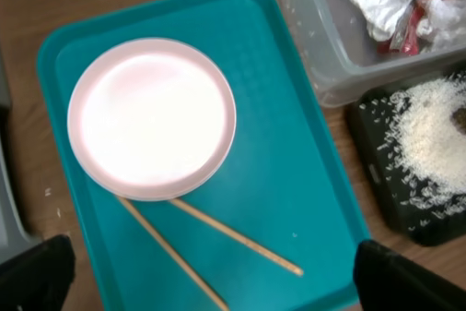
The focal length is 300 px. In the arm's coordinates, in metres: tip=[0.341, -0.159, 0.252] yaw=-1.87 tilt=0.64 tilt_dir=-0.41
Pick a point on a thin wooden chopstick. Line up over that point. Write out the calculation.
Thin wooden chopstick: pixel (179, 203)
Going straight down, the gripper lands at: (195, 214)
Gap right in the image: about -0.019 m
Gap up in the image: about 0.013 m
Image right, in the arm's axes = (cos(yaw), sin(yaw)) = (cos(-1.87), sin(-1.87)) = (-0.295, -0.956)
Image up, in the arm's axes = (-sin(yaw), cos(yaw)) = (0.956, -0.295)
Move = gap right * image right + gap up * image up = -0.019 * (-0.295, -0.956) + 0.013 * (0.956, -0.295) = (0.018, 0.014) m
New position = tip + move = (0.341, -0.159) + (0.018, 0.014) = (0.359, -0.145) m
Distance to move = sqrt(0.018^2 + 0.014^2) = 0.023 m
Lined up to begin with (within 0.02 m)? 0.023 >= 0.02, so no
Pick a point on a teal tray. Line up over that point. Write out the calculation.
Teal tray: pixel (276, 192)
Going straight down, the gripper lands at: (195, 214)
Gap right in the image: about 0.096 m
Gap up in the image: about 0.027 m
Image right, in the arm's axes = (cos(yaw), sin(yaw)) = (cos(-1.87), sin(-1.87)) = (-0.295, -0.956)
Image up, in the arm's axes = (-sin(yaw), cos(yaw)) = (0.956, -0.295)
Move = gap right * image right + gap up * image up = 0.096 * (-0.295, -0.956) + 0.027 * (0.956, -0.295) = (-0.003, -0.100) m
New position = tip + move = (0.341, -0.159) + (-0.003, -0.100) = (0.338, -0.259) m
Distance to move = sqrt((-0.003)^2 + (-0.100)^2) = 0.100 m
Lined up to begin with (within 0.02 m)? 0.100 >= 0.02, so no
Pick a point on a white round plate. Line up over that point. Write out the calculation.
White round plate: pixel (152, 116)
Going straight down, the gripper lands at: (195, 214)
Gap right in the image: about -0.053 m
Gap up in the image: about 0.113 m
Image right, in the arm's axes = (cos(yaw), sin(yaw)) = (cos(-1.87), sin(-1.87)) = (-0.295, -0.956)
Image up, in the arm's axes = (-sin(yaw), cos(yaw)) = (0.956, -0.295)
Move = gap right * image right + gap up * image up = -0.053 * (-0.295, -0.956) + 0.113 * (0.956, -0.295) = (0.124, 0.017) m
New position = tip + move = (0.341, -0.159) + (0.124, 0.017) = (0.465, -0.142) m
Distance to move = sqrt(0.124^2 + 0.017^2) = 0.125 m
Lined up to begin with (within 0.02 m)? 0.125 >= 0.02, so no
